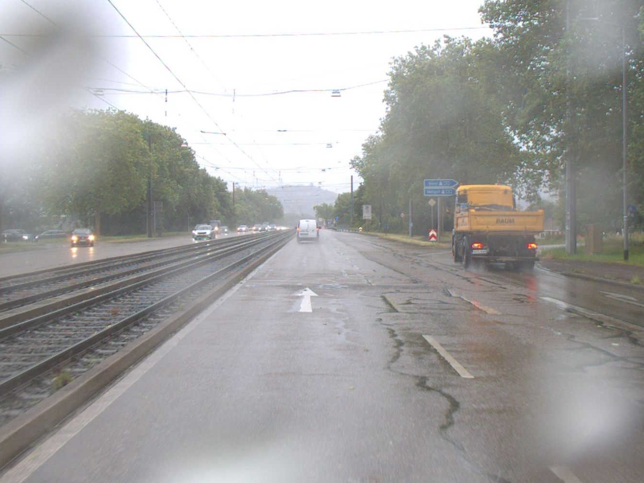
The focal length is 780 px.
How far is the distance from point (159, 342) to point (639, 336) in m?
6.59

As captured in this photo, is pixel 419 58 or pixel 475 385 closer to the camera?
pixel 475 385

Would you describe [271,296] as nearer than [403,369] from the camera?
No

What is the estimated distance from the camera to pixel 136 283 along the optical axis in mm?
22085

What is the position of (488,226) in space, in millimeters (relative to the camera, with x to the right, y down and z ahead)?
(5543, -469, 25761)

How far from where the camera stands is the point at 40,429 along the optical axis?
550cm

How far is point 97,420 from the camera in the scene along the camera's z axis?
6.17 meters

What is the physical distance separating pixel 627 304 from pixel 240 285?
881 cm

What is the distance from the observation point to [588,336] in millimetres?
11049

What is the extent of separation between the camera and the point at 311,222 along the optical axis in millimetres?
60127

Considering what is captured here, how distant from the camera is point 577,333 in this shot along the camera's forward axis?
11.3m

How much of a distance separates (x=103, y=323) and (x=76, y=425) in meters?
7.98

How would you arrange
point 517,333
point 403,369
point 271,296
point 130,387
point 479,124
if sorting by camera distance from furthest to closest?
point 479,124 > point 271,296 > point 517,333 > point 403,369 > point 130,387

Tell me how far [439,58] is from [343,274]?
45069mm

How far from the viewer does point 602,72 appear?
31.8 m

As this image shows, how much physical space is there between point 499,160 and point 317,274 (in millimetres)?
44997

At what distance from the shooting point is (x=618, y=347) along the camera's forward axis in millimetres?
9831

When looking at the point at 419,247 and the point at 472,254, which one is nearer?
the point at 472,254

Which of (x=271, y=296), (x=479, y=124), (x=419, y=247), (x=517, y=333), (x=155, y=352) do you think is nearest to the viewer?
(x=155, y=352)

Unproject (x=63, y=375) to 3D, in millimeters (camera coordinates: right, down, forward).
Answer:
(-2606, 1288, 7972)

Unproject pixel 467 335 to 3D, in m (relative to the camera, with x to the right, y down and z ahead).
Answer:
(2.04, 1.25, 10.90)

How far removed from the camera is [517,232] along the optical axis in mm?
25728

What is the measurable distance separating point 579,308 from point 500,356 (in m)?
5.93
